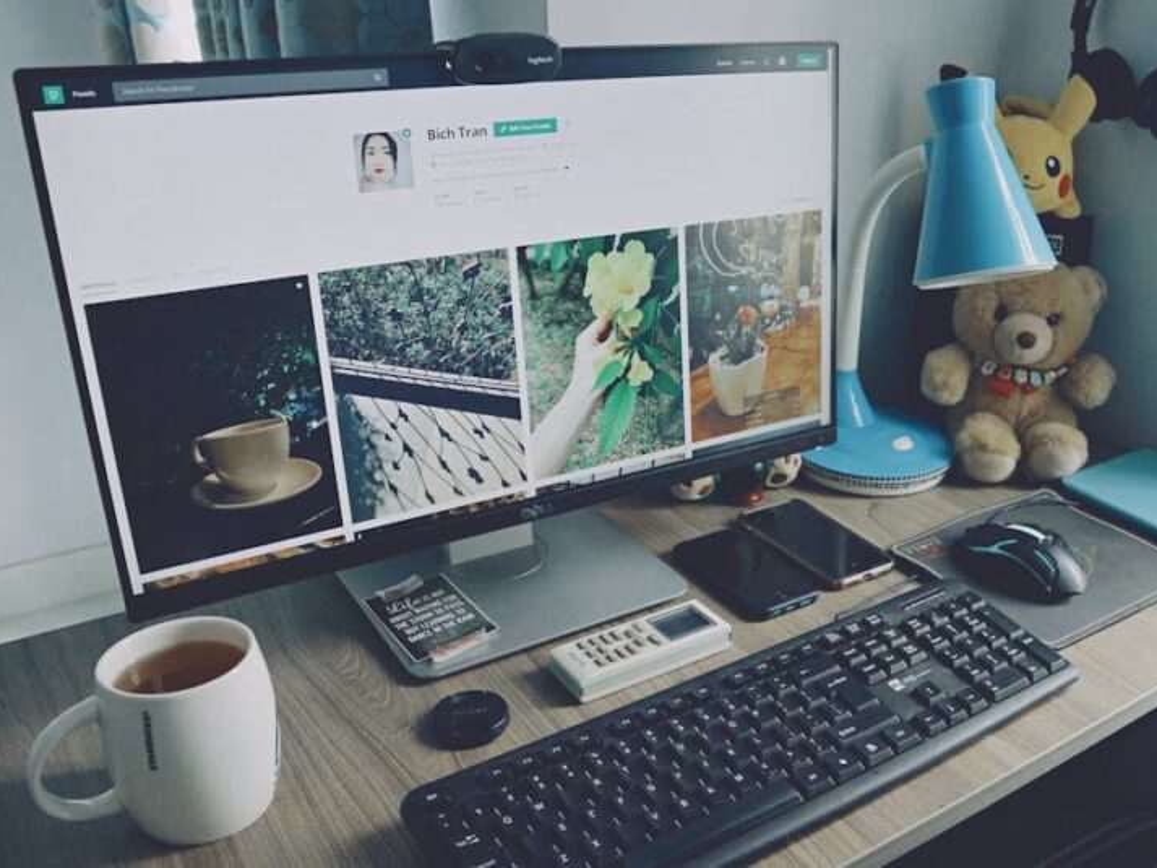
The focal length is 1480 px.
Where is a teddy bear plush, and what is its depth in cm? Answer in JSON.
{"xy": [1021, 375], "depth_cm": 125.9}
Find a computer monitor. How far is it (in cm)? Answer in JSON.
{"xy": [434, 310], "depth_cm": 92.6}
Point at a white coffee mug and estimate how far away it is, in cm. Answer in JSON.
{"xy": [177, 740], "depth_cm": 77.8}
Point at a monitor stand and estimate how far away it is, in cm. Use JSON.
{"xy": [528, 583], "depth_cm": 103.9}
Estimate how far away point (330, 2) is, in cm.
111.0
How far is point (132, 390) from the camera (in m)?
0.85
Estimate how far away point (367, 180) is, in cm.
88.7
